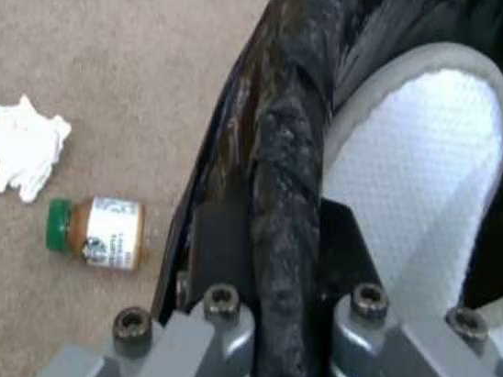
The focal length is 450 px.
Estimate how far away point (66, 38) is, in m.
0.60
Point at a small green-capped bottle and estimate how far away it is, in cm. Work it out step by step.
Pixel: (98, 231)
Edge pixels: (47, 227), (143, 236)
Size in the image = √((143 − 47)² + (236 − 227)²) = 96 px
Physical size ≈ 9.1 cm
Depth = focal length × physical size / size in the image = 450 × 9.1 / 96 = 42.7 cm
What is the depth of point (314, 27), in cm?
12.8
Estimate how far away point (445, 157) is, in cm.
18.2
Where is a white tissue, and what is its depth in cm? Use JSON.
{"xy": [15, 143], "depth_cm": 47.7}
